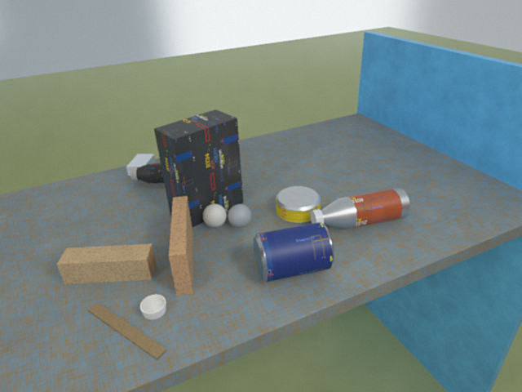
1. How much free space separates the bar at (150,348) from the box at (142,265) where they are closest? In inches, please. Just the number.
2
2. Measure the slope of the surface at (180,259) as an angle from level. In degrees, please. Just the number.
90
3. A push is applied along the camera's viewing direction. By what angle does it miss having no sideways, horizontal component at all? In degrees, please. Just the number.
58
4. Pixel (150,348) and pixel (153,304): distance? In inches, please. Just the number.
3
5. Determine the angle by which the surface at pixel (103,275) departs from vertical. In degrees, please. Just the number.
0
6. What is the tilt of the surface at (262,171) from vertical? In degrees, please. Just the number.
90
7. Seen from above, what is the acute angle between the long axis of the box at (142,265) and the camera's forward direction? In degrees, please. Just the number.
89
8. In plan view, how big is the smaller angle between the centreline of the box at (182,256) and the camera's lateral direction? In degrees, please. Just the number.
82
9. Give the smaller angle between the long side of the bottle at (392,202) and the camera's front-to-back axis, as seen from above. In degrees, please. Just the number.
77
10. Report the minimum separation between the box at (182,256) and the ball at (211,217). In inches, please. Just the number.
1
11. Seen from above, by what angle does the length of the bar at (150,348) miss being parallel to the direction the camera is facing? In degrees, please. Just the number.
53
